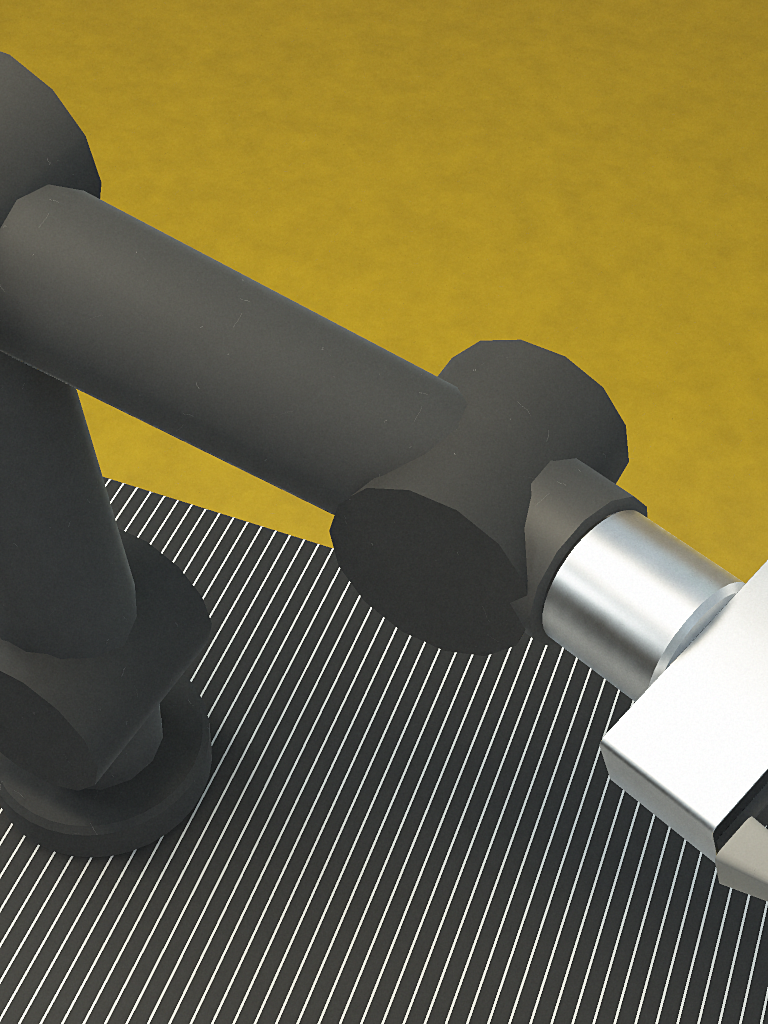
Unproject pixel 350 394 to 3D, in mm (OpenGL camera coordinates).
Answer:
(-15, 52, -665)

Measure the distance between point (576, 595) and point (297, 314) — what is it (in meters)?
0.177

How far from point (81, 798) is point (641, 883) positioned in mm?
346

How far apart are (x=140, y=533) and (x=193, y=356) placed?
18.03 inches

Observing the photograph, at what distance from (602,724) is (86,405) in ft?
4.882

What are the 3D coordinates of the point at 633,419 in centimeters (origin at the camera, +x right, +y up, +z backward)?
(39.0, 14.5, -233.1)

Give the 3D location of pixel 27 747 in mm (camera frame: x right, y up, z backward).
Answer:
(-204, -135, -851)

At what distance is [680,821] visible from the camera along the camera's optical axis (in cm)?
61.0

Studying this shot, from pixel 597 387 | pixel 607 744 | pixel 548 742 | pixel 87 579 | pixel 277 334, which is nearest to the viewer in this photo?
pixel 607 744

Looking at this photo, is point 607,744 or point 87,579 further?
point 87,579

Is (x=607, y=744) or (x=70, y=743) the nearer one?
(x=607, y=744)

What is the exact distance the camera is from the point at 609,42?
120.01 inches

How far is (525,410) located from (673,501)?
1574 mm

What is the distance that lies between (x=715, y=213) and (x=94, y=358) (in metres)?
2.214

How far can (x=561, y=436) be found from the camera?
69.0 centimetres

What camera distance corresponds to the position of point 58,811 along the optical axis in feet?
2.937

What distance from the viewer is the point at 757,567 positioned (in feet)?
7.022

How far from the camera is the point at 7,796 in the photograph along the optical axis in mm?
902

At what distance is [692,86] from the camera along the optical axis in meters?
2.951

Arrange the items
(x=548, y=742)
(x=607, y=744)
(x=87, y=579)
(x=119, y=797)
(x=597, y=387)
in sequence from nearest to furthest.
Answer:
1. (x=607, y=744)
2. (x=597, y=387)
3. (x=87, y=579)
4. (x=119, y=797)
5. (x=548, y=742)

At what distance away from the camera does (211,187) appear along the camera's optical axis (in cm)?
268.7

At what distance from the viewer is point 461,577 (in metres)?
0.678
